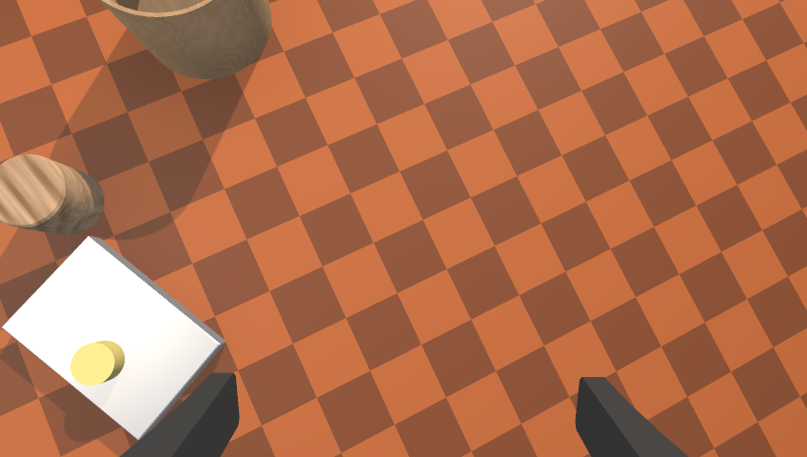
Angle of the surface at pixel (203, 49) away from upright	1°
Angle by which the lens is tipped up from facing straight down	9°
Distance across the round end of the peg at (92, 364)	2 centimeters
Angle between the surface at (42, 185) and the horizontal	0°
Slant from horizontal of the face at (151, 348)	0°
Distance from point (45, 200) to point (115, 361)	7 centimeters
